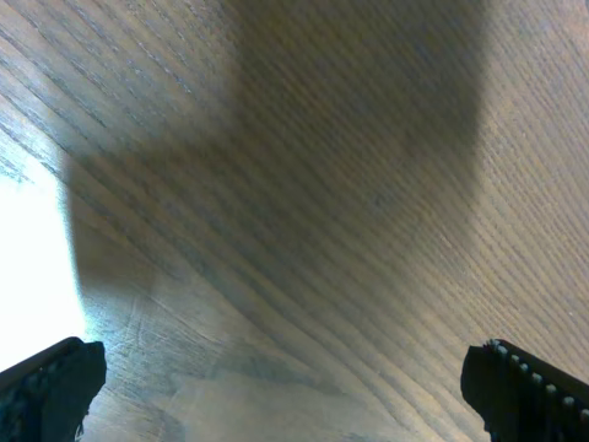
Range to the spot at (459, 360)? Estimated at 19.2 centimetres.
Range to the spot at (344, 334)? Estimated at 16.8 centimetres.
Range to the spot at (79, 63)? Estimated at 11.7 centimetres.
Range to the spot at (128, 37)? Estimated at 12.0 centimetres.
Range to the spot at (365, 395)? Estimated at 17.8 centimetres.
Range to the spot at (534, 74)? Estimated at 17.1 centimetres.
